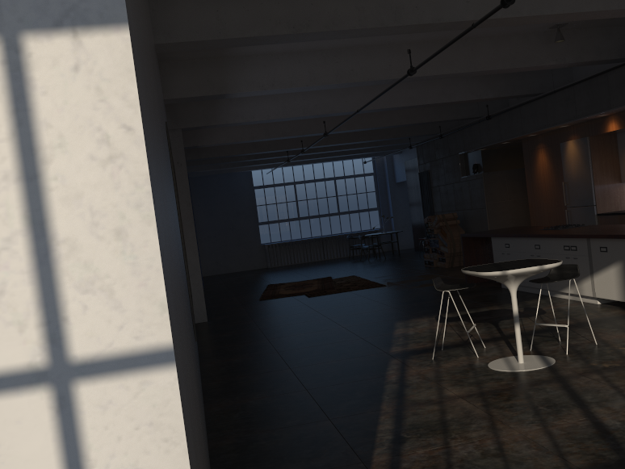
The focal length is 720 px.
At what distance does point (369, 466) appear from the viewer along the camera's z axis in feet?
14.9

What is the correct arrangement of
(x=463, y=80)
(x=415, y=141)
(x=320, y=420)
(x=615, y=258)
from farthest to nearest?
(x=415, y=141), (x=463, y=80), (x=615, y=258), (x=320, y=420)

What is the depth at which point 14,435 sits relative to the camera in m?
1.28

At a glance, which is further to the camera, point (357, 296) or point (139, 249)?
point (357, 296)

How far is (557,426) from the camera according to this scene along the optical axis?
4.80 metres

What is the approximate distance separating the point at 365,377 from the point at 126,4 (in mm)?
5993

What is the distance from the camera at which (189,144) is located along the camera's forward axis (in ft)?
51.2

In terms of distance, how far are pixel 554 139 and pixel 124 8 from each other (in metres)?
13.7

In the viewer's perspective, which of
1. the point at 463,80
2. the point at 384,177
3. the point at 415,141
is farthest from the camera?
the point at 384,177

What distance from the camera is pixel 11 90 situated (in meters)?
1.28

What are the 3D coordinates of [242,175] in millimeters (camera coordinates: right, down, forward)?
(-2520, -2124, 25995)

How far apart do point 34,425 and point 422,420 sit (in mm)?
4389

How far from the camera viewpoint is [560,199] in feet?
45.8

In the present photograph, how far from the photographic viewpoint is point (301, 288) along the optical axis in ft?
54.0

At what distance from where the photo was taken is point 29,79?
50.6 inches

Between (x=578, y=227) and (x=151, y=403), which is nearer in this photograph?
(x=151, y=403)

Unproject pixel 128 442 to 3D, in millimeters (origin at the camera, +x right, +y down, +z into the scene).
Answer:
(-338, 384, 1316)

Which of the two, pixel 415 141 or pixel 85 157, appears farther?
pixel 415 141

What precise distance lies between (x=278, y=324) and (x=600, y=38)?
6672 millimetres

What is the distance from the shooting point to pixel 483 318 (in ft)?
31.1

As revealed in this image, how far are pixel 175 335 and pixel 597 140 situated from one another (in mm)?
12607

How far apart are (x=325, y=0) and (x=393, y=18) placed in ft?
2.39

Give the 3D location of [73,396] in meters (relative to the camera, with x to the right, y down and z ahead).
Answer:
(-0.43, 0.29, 1.30)
